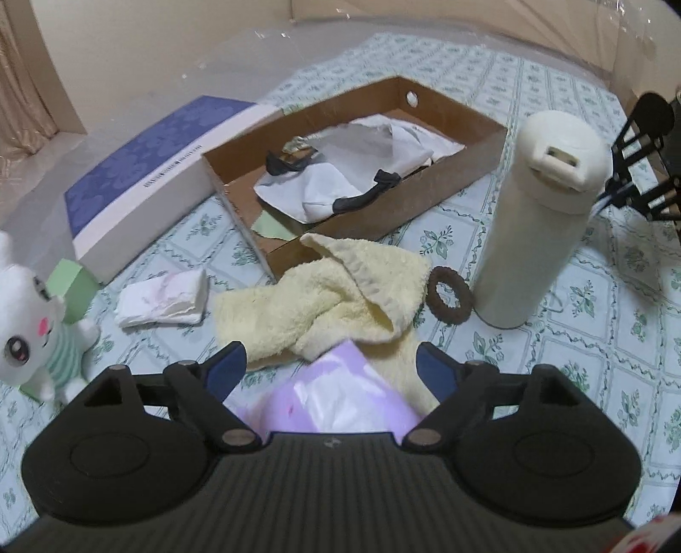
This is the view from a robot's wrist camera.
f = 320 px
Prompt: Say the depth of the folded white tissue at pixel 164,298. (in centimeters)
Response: 28.8 centimeters

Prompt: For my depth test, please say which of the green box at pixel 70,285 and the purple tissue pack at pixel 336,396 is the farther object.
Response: The green box

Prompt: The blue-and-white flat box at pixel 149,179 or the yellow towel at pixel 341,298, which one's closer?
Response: The yellow towel

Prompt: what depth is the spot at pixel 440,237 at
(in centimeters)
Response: 32.1 centimeters

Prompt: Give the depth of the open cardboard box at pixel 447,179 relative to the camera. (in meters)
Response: 0.321 meters

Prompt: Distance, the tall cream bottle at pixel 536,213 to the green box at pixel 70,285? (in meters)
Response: 0.468 meters

